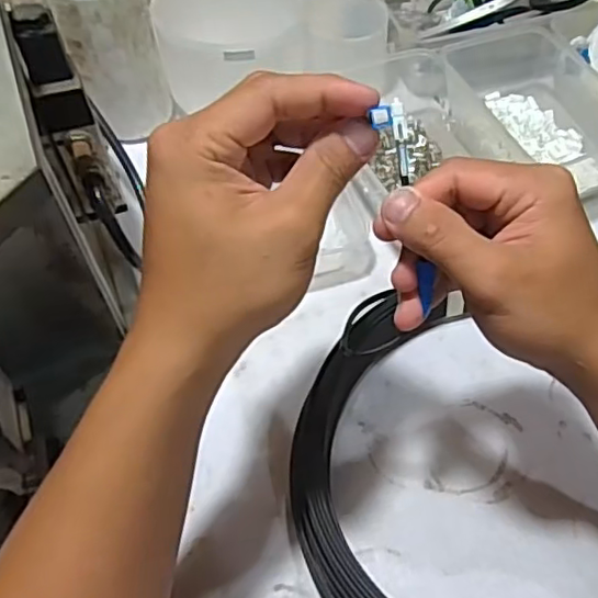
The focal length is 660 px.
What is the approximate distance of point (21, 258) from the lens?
37.6 cm

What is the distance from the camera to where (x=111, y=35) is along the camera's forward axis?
1.744ft

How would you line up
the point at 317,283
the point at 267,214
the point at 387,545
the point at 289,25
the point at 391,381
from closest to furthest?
the point at 267,214
the point at 387,545
the point at 391,381
the point at 317,283
the point at 289,25

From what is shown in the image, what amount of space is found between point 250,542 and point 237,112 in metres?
0.25

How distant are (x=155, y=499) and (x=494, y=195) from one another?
0.19 meters

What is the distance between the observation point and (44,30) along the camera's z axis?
39.8cm

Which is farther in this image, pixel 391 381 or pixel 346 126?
pixel 391 381

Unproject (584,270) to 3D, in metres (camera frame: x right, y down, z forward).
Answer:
(0.125, -0.012, 0.268)

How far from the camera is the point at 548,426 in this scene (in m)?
0.42

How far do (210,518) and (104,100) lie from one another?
1.155 ft

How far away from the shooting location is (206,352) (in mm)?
266

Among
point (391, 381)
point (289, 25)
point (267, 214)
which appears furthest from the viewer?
point (289, 25)

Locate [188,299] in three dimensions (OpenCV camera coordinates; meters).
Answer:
(-0.039, 0.000, 0.262)

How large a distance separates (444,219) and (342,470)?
0.21 m

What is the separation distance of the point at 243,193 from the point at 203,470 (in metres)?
0.22

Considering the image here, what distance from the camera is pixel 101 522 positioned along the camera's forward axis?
26.2 centimetres

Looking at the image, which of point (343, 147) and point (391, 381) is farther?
point (391, 381)

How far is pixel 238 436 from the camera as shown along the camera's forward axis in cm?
43.8

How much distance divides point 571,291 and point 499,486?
0.603 ft

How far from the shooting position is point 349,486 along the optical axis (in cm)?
40.9

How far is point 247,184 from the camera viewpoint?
0.891 ft

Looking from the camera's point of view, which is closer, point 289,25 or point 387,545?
point 387,545

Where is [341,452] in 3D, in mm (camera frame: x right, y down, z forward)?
(30, 99, 424)
